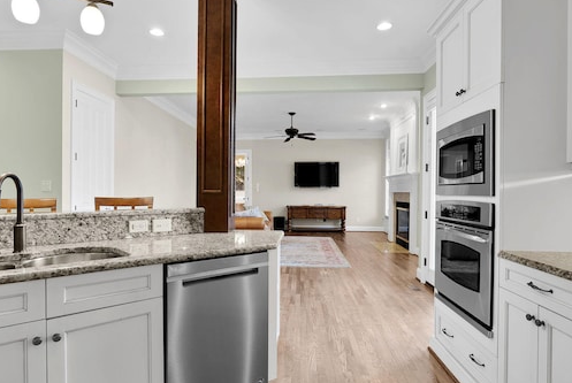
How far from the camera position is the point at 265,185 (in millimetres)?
10334

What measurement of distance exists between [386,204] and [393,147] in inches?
84.8

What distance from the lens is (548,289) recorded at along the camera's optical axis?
1.48 meters

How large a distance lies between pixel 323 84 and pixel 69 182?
3354 mm

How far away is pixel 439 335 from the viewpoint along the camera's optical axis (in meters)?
2.50

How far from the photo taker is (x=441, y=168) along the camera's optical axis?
241cm

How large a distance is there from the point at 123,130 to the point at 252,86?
202cm

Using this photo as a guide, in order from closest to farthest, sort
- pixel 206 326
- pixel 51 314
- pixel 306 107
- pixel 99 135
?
1. pixel 51 314
2. pixel 206 326
3. pixel 99 135
4. pixel 306 107

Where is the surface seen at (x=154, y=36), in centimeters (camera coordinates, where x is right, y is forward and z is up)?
(-144, 389, 170)

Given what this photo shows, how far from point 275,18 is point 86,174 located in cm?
285

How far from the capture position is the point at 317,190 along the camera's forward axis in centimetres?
1029

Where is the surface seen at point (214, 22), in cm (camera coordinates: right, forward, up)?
(-48, 238, 112)

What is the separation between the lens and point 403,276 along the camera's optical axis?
4.87m

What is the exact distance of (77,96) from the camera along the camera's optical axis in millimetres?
4065

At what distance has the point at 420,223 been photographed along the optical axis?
4.80 metres

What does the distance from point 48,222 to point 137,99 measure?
4349 mm

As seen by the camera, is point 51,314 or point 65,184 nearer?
point 51,314

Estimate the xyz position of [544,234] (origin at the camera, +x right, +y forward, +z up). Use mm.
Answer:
(1226, 1797, -205)

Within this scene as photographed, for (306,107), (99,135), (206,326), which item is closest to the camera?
(206,326)

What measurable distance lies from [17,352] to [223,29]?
209cm

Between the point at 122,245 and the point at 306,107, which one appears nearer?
the point at 122,245

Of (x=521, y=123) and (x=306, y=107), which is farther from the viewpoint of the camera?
(x=306, y=107)

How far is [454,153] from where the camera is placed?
7.30 feet
